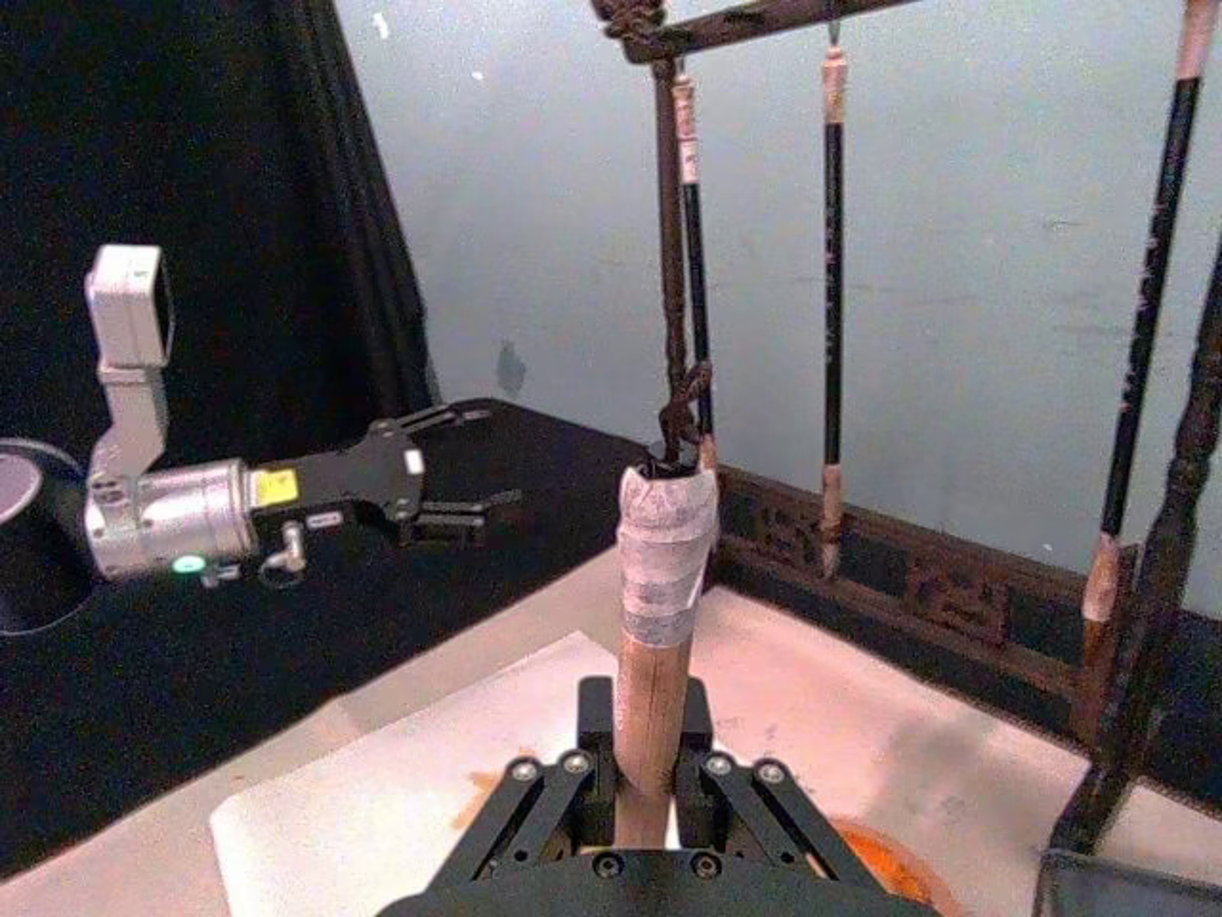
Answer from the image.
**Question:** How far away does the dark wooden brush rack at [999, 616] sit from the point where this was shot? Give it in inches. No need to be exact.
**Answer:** 13 inches

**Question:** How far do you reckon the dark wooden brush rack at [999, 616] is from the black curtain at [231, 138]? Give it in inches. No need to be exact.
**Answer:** 37 inches

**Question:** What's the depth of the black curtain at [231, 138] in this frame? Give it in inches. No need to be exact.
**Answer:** 35 inches

